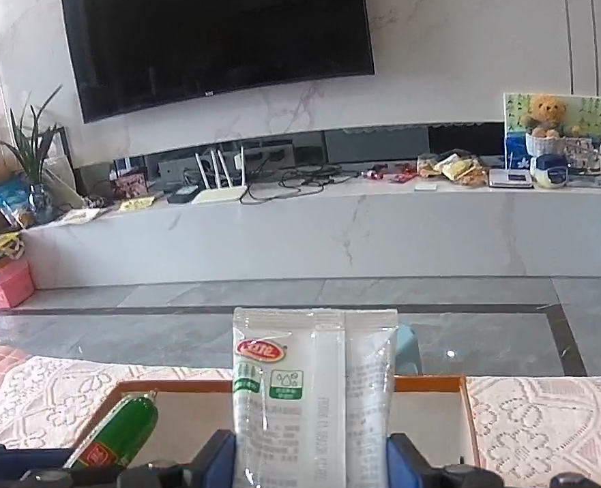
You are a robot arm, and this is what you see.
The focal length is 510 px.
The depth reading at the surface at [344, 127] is 183 centimeters.
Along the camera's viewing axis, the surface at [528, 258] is 156 centimeters out.
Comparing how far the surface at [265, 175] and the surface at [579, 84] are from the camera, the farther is the surface at [265, 175].
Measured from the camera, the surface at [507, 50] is 157 centimeters away.
